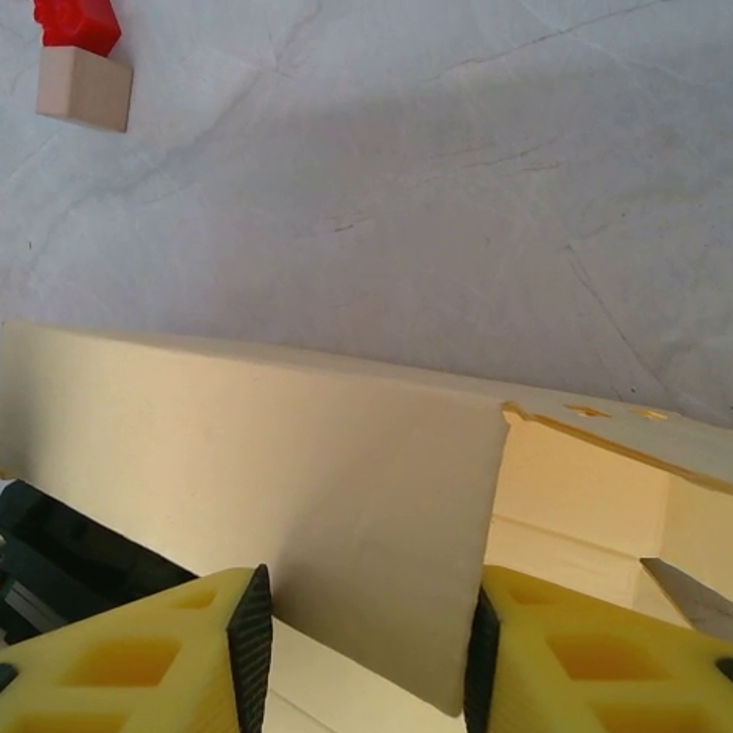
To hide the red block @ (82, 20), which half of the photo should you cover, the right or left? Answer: Left.
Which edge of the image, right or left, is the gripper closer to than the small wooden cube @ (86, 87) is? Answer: Right.
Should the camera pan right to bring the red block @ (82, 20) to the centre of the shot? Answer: No.
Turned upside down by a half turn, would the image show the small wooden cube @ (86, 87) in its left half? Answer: No.
